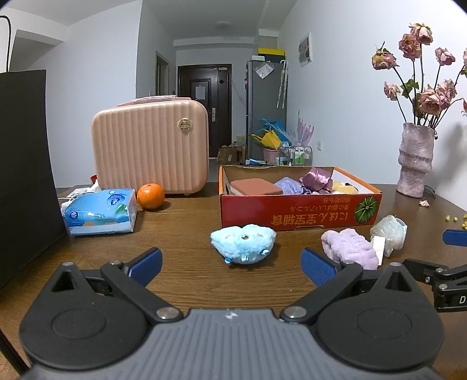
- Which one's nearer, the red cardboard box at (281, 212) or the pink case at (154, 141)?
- It's the red cardboard box.
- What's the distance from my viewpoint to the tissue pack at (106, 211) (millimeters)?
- It's about 339 mm away.
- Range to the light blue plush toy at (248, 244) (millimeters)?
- About 278 mm.
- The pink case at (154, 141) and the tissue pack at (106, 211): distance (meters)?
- roughly 0.210 m
